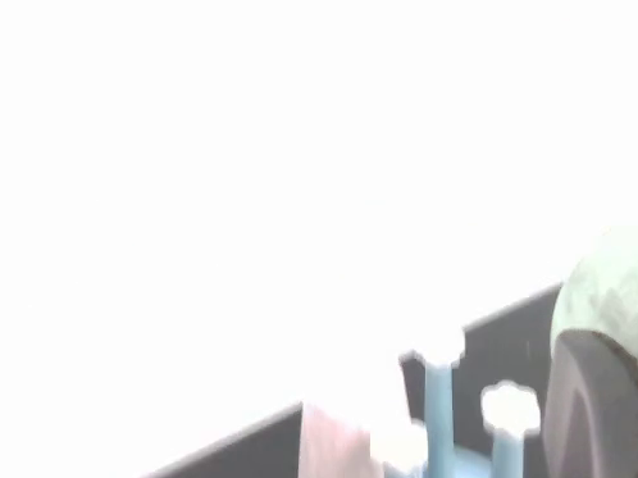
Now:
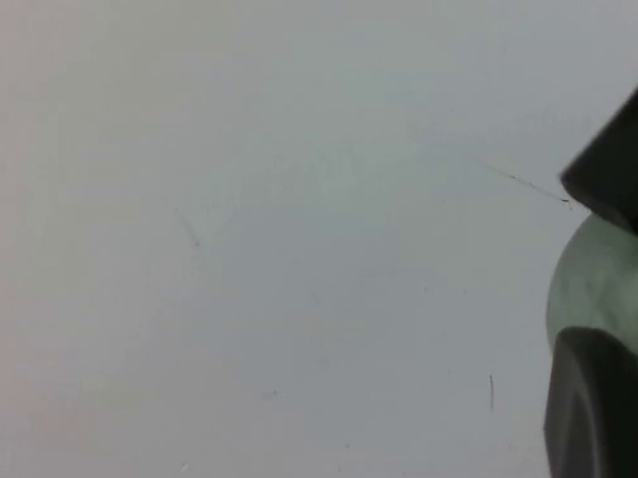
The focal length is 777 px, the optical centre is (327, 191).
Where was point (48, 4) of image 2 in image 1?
out of view
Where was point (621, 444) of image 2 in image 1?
on the gripper
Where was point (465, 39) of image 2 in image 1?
out of view
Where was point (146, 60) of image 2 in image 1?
out of view
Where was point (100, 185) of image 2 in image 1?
out of view
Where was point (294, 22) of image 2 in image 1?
out of view
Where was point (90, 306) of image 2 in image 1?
out of view
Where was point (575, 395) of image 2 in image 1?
on the gripper
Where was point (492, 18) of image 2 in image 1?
out of view
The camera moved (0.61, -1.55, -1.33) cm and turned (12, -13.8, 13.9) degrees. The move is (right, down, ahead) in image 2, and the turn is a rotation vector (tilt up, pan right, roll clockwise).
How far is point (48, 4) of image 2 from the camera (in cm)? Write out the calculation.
In image 1: out of view, so can't triangulate
Depth ≈ 46.6 cm
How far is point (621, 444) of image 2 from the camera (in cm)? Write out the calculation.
In image 1: it moves with the camera, so can't triangulate
Depth ≈ 8.2 cm
